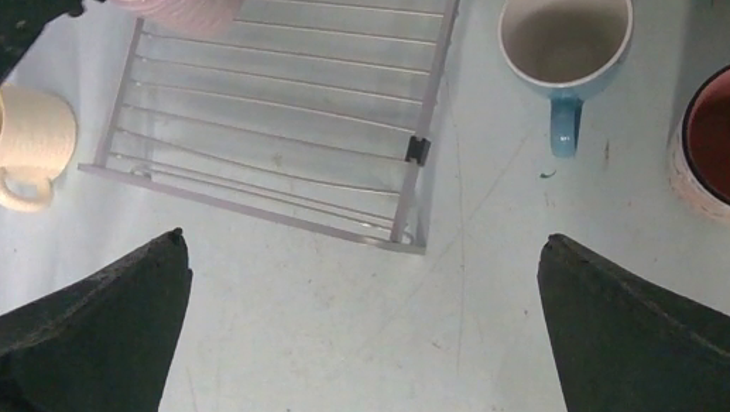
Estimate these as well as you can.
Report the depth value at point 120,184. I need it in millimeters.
628 mm from the camera.
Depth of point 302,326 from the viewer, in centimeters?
Maybe 53.9 cm.
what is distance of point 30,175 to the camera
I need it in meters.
The camera is 0.630 m from point 30,175.
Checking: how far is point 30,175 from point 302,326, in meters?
Approximately 0.336 m.
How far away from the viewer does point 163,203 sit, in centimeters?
It's 60.7 cm away.
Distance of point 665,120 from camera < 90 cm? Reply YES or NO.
YES
